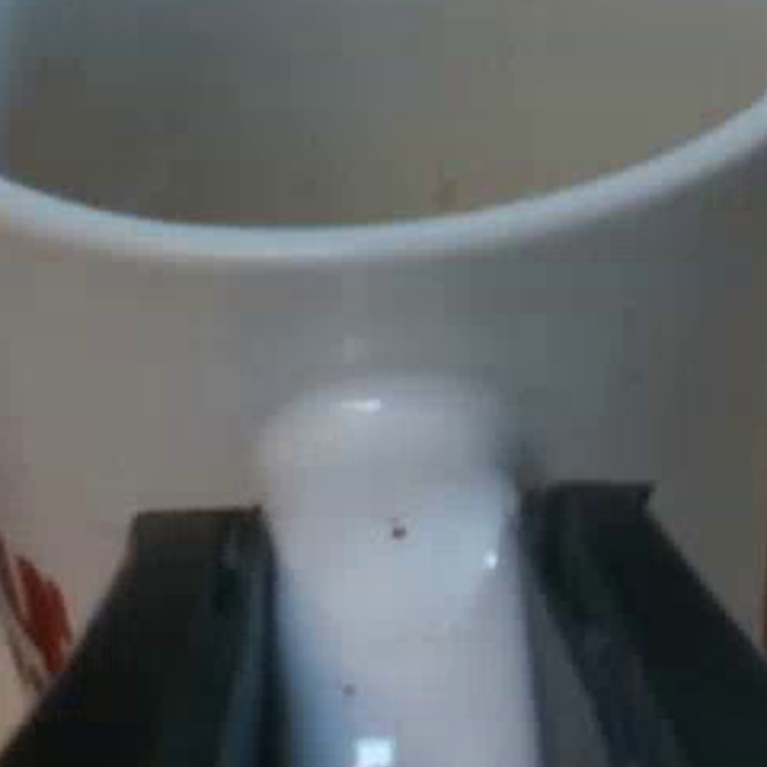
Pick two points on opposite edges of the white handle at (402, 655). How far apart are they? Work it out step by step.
Actual size ≈ 1.4 cm
Edge pixels: (278, 665), (526, 647)
Size in pixels = √((526 − 278)² + (665 − 647)²) = 249 px
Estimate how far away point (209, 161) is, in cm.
19.4
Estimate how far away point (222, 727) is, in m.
0.089
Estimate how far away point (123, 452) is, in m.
0.138
